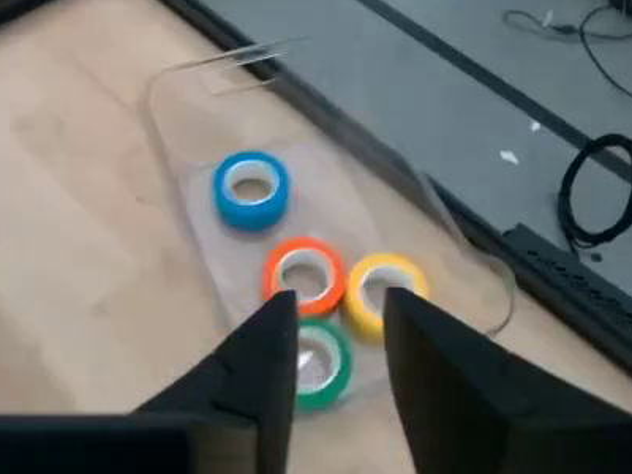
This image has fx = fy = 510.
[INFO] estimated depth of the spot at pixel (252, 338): 80 mm.
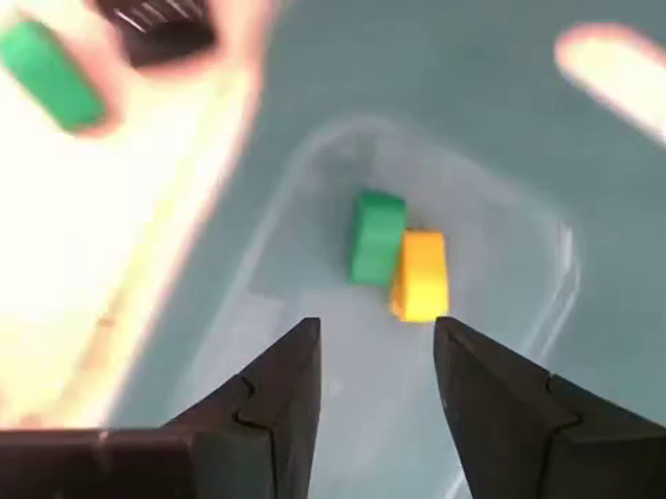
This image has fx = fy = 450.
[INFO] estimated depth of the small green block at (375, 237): 177 mm.
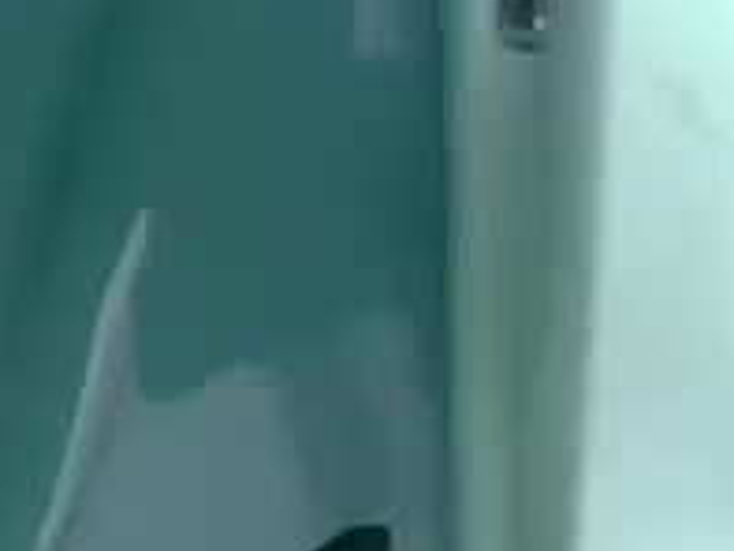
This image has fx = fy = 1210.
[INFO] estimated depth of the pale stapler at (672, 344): 100 mm.
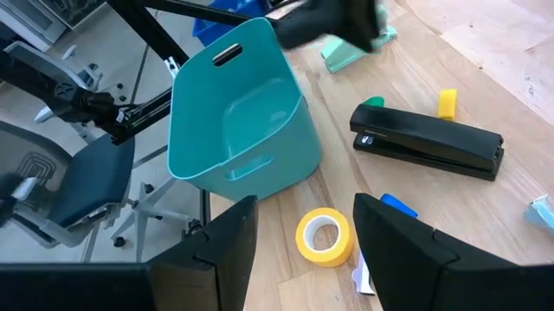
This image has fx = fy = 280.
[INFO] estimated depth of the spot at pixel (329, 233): 328 mm.
